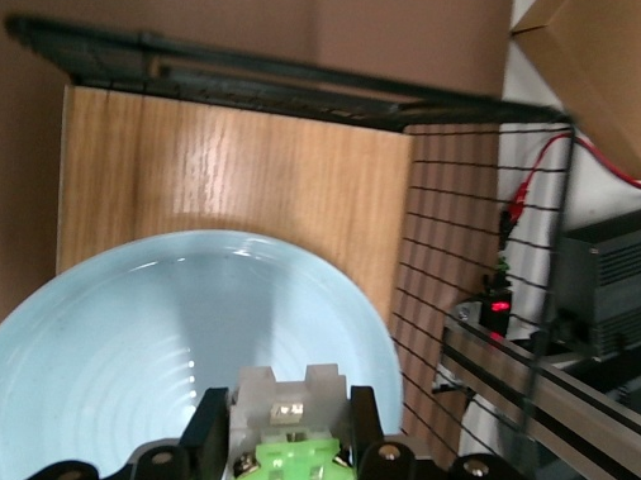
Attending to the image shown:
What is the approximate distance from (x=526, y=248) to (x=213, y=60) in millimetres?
428

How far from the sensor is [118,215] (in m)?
0.199

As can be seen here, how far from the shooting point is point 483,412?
0.499 m

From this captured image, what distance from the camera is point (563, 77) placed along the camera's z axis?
0.434 metres

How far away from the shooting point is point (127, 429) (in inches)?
8.11

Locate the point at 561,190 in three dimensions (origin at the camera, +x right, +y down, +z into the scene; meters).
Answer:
(0.133, -0.027, 0.269)

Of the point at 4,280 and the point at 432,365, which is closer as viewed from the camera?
the point at 4,280

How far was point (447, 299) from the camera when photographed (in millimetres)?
454

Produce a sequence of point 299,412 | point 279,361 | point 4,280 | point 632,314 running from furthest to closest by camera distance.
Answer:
point 632,314 > point 4,280 > point 279,361 > point 299,412

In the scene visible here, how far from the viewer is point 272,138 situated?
21.5 cm

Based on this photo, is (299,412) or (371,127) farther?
(371,127)

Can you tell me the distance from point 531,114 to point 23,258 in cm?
33.0

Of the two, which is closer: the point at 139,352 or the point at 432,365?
the point at 139,352

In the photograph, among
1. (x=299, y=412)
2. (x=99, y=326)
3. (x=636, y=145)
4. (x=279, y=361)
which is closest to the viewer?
(x=299, y=412)

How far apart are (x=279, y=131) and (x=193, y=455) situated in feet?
0.454

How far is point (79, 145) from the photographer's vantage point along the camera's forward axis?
0.190 meters

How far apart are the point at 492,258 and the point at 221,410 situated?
0.367 meters

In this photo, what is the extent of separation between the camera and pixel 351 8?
1.227 ft

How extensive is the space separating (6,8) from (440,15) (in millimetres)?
314

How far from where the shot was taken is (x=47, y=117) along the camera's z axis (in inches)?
12.69

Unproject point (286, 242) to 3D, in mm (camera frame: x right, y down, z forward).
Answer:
(-15, 1, 226)

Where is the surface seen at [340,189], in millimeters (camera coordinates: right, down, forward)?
(9, -24, 230)

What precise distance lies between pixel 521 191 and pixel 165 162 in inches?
14.06
